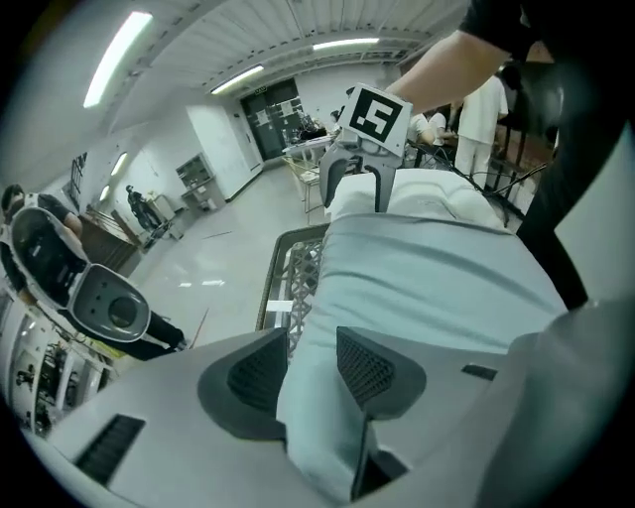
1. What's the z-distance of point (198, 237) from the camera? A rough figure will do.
Estimated at 90 in.
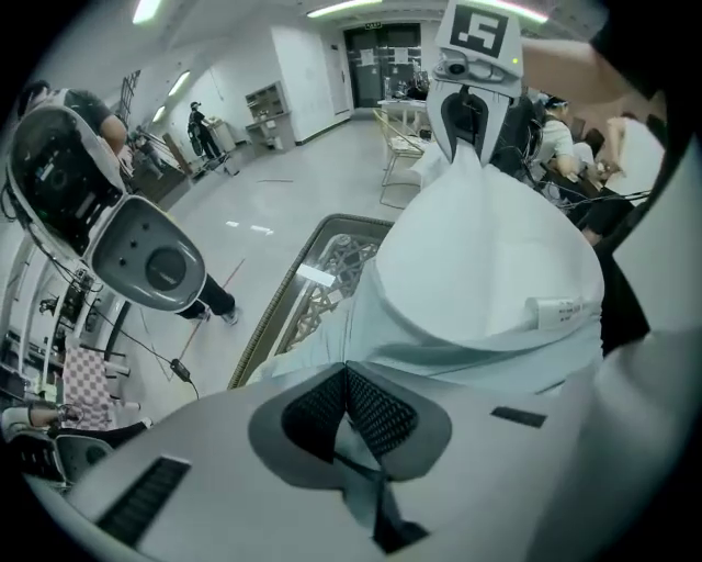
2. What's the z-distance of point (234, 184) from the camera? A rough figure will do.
Estimated at 87 in.
